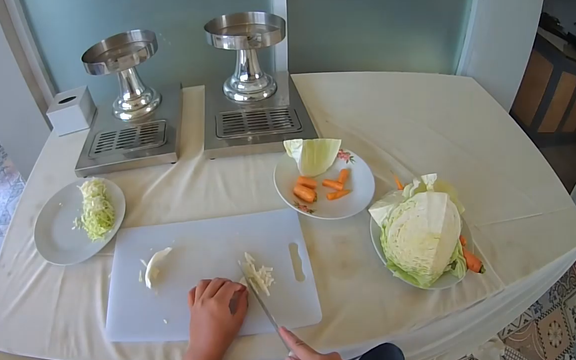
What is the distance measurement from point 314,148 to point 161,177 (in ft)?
1.12

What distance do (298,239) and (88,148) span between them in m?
0.56

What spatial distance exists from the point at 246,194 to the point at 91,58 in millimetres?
548

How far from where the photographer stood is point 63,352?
0.35 meters

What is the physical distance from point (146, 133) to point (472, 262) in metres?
0.77

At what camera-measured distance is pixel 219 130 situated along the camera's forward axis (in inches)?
27.36

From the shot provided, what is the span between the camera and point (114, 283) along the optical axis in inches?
17.68

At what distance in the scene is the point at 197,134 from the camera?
730 mm

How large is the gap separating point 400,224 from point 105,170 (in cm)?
63.4

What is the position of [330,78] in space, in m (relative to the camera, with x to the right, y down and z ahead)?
(0.138, -0.305, 0.892)

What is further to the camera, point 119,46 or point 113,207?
point 119,46

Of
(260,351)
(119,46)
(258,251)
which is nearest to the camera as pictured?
(260,351)

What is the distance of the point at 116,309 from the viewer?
1.373 feet

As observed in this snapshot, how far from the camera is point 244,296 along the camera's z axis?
1.470 ft

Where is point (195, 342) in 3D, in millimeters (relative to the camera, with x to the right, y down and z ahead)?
(-122, 231, 377)

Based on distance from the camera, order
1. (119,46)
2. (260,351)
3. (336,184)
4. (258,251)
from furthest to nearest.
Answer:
1. (119,46)
2. (336,184)
3. (258,251)
4. (260,351)

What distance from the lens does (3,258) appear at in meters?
0.45

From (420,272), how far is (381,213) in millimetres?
135

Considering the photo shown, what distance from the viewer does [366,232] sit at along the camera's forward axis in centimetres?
57.7

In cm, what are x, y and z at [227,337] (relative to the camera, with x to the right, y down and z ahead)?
(-7.8, 22.5, 39.3)

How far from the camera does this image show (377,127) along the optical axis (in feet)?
2.56

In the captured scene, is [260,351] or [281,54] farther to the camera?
[281,54]
